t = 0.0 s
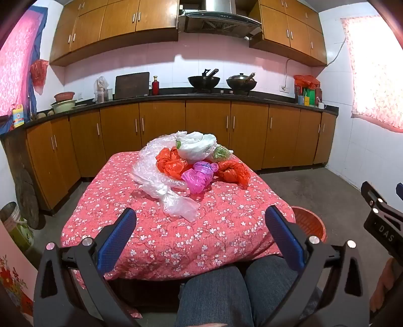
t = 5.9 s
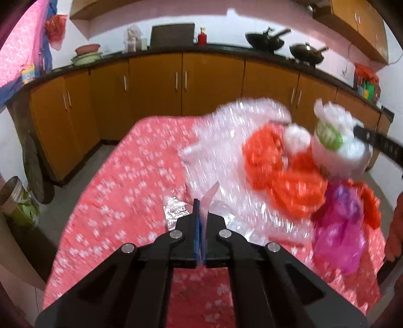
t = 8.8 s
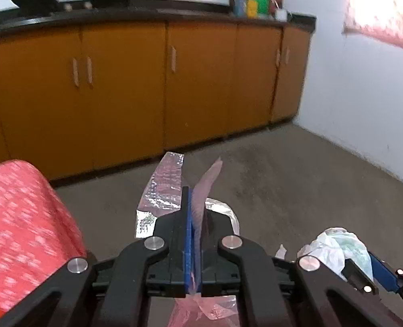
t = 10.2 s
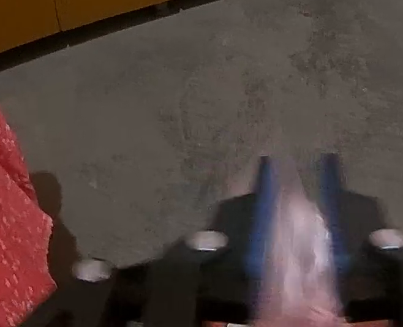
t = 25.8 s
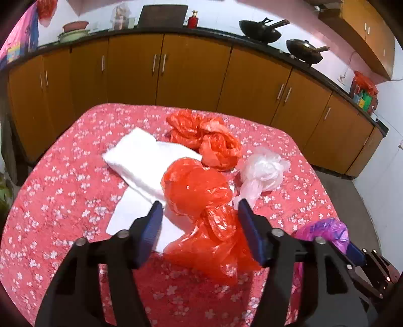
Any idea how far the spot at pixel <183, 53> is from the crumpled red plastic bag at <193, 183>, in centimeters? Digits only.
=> 84.0
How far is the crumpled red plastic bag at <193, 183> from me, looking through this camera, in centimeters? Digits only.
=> 11.8
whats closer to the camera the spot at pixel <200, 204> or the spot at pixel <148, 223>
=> spot at pixel <148, 223>
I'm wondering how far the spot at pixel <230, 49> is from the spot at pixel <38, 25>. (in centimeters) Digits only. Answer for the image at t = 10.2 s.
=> 55.5
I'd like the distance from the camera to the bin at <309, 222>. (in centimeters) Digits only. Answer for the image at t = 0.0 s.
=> 59.4
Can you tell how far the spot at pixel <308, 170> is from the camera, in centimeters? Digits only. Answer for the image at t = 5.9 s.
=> 14.7
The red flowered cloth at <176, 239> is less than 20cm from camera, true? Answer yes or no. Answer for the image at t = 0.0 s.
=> No
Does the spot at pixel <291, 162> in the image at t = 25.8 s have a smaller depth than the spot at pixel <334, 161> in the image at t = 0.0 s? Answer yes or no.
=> Yes
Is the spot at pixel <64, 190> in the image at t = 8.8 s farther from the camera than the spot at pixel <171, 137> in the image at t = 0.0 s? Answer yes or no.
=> Yes
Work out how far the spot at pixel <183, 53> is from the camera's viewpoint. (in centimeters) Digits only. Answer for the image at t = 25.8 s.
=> 68.7
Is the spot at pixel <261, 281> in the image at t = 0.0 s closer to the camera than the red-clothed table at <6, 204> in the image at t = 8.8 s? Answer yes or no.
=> Yes
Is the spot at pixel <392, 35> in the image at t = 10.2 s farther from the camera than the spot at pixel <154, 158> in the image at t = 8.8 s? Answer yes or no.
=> No
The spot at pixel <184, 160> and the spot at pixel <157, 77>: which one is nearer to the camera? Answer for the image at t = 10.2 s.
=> spot at pixel <184, 160>
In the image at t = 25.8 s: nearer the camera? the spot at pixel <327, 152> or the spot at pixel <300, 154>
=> spot at pixel <300, 154>
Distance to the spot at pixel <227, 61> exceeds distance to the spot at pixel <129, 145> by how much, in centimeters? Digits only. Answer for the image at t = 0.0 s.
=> 31.5
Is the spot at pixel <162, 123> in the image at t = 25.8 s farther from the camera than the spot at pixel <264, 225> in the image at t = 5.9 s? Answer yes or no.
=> Yes
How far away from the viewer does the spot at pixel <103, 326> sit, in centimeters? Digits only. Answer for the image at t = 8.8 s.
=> 4.8
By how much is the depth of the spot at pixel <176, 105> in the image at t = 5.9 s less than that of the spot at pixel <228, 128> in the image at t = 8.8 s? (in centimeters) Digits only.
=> 49.9
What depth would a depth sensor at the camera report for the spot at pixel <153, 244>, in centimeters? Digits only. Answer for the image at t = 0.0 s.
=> 24.0
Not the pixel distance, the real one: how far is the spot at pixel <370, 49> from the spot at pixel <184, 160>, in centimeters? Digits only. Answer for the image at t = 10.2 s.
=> 65.6
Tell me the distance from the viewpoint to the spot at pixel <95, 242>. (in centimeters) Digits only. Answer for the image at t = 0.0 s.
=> 6.6
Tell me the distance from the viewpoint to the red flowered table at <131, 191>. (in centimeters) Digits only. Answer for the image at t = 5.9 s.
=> 20.3
